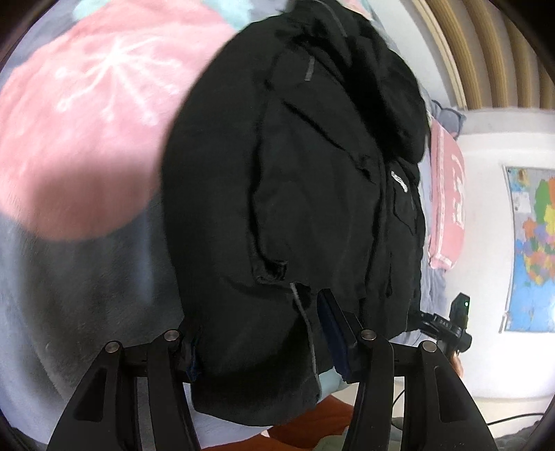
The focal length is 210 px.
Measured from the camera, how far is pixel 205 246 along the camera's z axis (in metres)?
0.101

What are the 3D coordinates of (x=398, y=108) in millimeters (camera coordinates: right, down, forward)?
(157, -159, 201)

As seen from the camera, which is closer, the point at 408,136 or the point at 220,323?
the point at 220,323

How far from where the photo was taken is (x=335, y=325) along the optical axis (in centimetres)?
8.5

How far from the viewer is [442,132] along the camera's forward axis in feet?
2.216

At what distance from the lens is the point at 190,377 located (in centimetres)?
5.9

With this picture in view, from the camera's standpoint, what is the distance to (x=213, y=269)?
10.1 centimetres

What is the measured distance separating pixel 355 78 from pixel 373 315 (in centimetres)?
30.0

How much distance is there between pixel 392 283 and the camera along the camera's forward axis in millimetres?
256

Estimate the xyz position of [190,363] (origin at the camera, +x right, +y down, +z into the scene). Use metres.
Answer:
(-0.030, 0.046, 0.062)

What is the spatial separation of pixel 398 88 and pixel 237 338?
1.056 feet

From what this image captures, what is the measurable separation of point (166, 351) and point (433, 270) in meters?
0.783

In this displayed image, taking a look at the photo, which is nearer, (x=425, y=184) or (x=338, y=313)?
(x=338, y=313)

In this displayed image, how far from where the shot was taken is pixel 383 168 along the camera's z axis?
25.0cm

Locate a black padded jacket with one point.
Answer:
[312,180]

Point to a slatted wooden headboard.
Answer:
[486, 52]

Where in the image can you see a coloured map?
[531, 250]

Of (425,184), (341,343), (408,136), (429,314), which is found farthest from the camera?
(425,184)

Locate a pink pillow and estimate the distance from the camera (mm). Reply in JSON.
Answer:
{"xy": [447, 201], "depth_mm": 641}

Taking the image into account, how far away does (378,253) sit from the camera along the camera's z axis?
0.770 feet

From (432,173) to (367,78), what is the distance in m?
0.735
